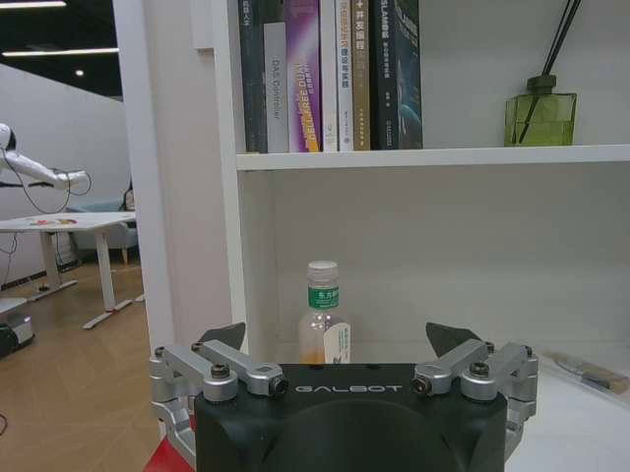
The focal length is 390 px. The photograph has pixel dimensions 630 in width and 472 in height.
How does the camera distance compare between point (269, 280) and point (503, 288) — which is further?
point (503, 288)

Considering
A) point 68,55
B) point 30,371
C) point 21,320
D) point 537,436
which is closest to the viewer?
point 537,436

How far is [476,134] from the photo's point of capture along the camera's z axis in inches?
25.80

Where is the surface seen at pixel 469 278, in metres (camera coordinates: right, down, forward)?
(0.278, 0.068, 0.705)

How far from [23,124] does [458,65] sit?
449.8 cm

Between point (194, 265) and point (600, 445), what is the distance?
0.66 m

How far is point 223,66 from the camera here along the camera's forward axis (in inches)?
17.03

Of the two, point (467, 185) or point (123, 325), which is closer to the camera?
point (467, 185)

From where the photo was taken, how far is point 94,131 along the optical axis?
15.192ft

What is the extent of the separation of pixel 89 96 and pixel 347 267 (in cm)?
504.3

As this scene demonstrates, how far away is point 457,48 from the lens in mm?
632

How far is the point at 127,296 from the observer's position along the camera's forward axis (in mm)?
3472

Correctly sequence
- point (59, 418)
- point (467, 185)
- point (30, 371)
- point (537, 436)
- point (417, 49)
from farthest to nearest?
point (30, 371)
point (59, 418)
point (467, 185)
point (417, 49)
point (537, 436)

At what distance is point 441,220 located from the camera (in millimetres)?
689

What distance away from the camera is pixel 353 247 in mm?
708

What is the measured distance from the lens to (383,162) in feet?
1.45

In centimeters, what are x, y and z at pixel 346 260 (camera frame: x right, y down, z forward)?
(5.4, 3.4, 71.2)

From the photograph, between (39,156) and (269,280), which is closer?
(269,280)

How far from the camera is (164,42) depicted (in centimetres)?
66.4

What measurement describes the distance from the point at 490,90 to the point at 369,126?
301 millimetres

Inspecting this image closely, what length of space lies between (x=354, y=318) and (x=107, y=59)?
20.070 feet

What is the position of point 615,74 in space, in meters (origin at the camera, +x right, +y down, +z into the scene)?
(0.489, -0.274, 0.628)

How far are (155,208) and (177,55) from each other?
27.2 cm
